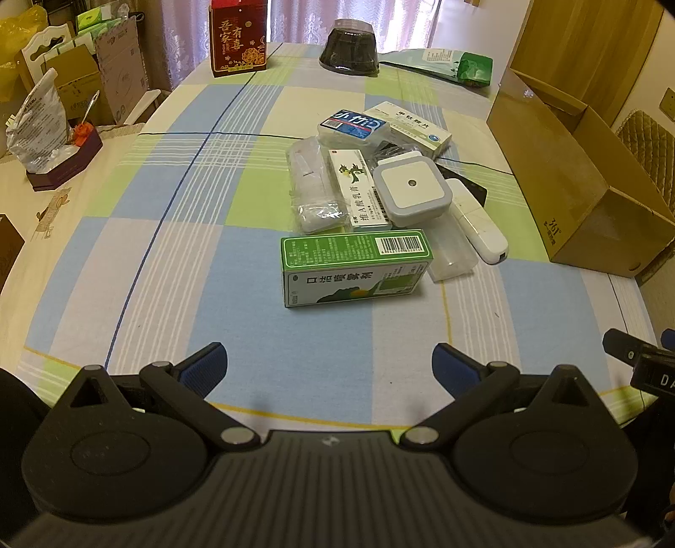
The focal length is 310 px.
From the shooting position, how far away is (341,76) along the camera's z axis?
1.744 ft

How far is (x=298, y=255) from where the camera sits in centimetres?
21.9

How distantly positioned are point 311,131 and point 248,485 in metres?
0.43

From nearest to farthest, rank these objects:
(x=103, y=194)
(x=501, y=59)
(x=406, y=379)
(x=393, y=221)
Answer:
(x=406, y=379) < (x=393, y=221) < (x=103, y=194) < (x=501, y=59)

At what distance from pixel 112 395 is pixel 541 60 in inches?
40.43

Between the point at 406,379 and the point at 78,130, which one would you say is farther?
the point at 78,130

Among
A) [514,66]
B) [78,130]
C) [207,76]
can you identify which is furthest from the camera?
[78,130]

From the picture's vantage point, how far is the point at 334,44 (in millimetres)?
515

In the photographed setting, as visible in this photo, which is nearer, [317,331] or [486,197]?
[317,331]

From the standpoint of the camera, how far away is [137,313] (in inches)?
9.25

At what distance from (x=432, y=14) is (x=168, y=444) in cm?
169.1

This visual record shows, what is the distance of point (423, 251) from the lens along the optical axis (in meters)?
0.23

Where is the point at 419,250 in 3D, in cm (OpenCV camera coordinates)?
(6.8, -1.4, 23.4)

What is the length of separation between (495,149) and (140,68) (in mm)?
1426

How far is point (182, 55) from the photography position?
1.25 meters

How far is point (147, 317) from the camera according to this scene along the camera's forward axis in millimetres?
235

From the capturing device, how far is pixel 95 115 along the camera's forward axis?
0.80 m

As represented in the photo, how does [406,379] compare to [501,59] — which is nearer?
[406,379]

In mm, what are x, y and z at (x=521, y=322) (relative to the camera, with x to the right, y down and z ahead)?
(190, 53, 269)

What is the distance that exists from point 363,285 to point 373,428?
0.362ft

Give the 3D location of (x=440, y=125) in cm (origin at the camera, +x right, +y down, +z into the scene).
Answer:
(18.4, -24.0, 46.6)

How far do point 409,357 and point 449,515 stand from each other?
0.21 m

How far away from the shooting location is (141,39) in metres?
1.12
